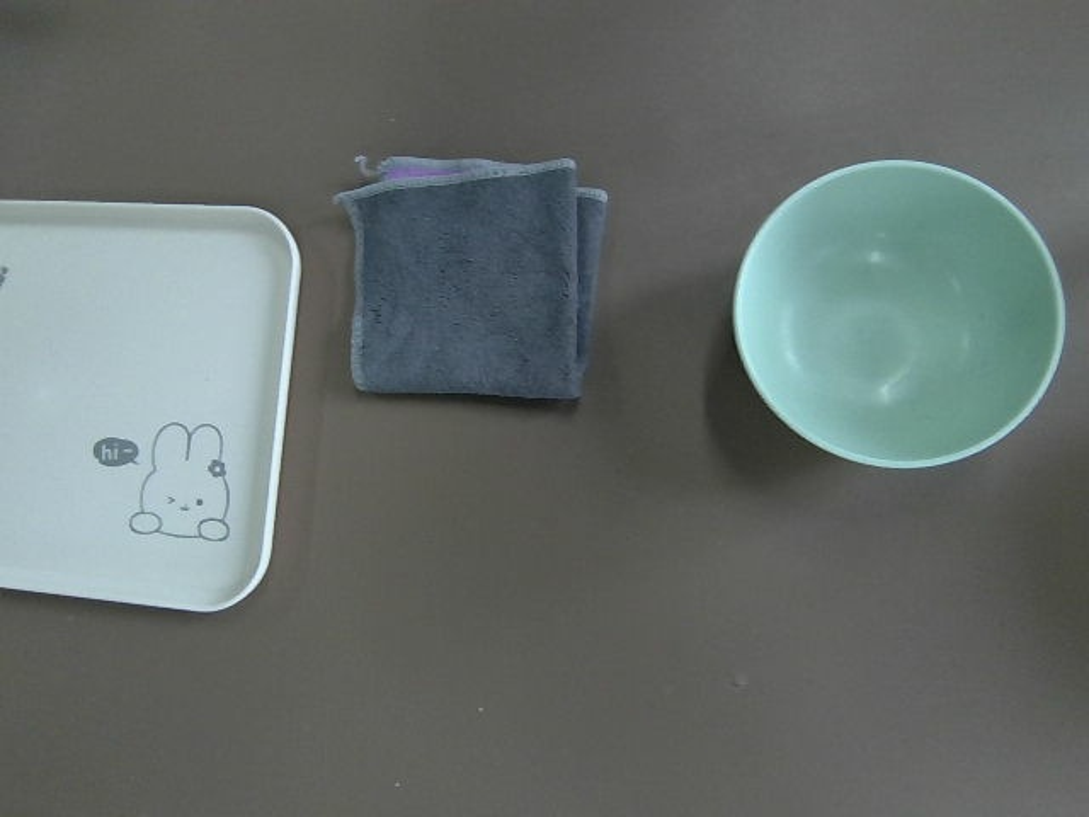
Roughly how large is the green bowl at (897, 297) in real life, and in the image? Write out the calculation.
Actual size: about 13.4 cm
Opposite edges: (754, 241), (1045, 386)
Size in pixels = sqrt((1045 - 754)^2 + (386 - 241)^2) = 325 px
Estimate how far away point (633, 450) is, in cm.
40.2
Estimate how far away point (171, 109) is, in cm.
46.5
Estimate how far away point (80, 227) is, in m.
0.46
